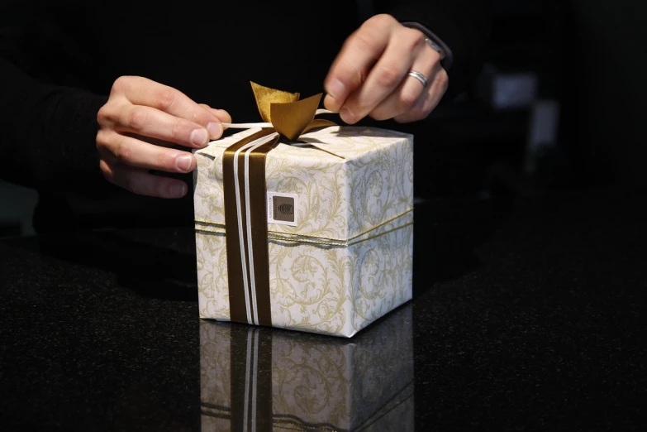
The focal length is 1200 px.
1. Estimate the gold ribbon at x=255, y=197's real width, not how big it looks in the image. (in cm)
3.4 cm
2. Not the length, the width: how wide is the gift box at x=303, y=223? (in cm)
16.9 cm
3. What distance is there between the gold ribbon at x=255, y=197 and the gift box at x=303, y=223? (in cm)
4.4 cm
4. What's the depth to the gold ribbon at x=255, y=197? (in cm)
94.0 cm
